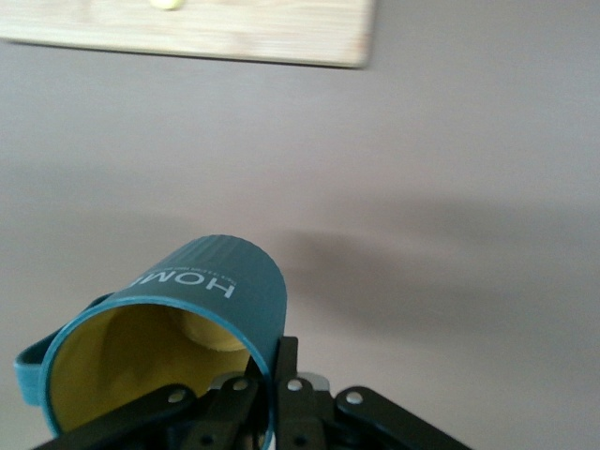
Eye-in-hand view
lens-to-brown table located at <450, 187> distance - 0.307 meters
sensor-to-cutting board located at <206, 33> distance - 0.302 meters
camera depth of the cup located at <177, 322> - 0.211 meters
